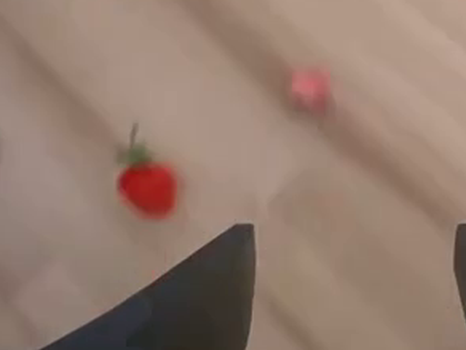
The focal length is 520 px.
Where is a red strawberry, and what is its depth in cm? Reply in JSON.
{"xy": [146, 186], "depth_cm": 36.9}
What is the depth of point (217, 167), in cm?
40.7
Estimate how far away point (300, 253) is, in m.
0.393
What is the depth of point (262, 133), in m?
0.415
